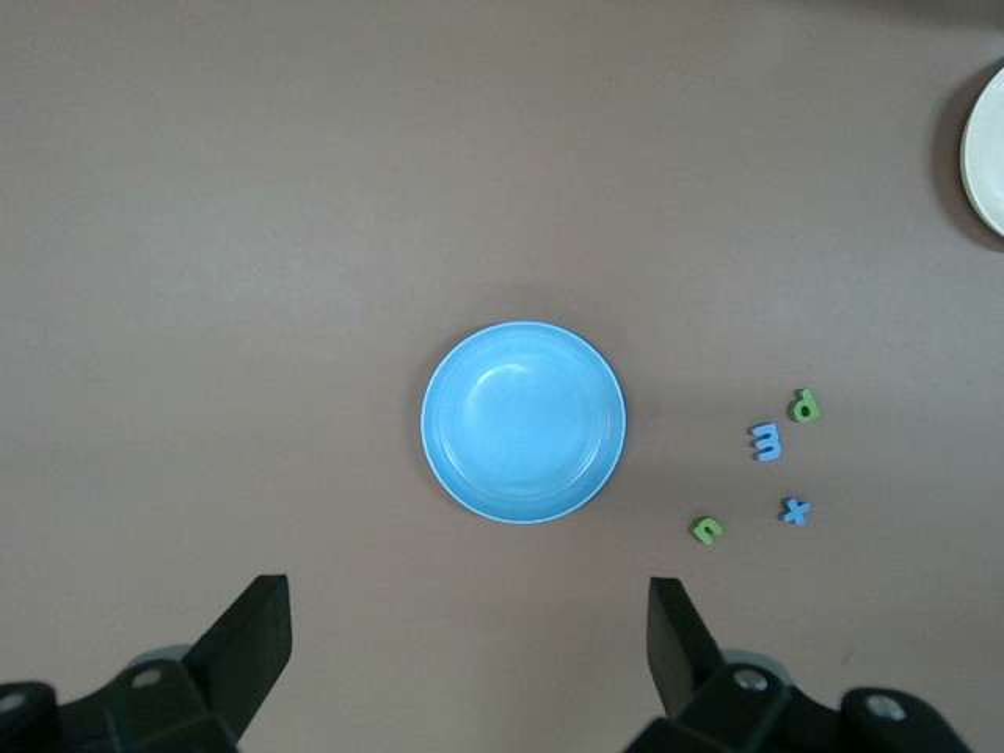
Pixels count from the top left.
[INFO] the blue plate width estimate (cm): 19.8
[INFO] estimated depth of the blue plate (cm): 61.4
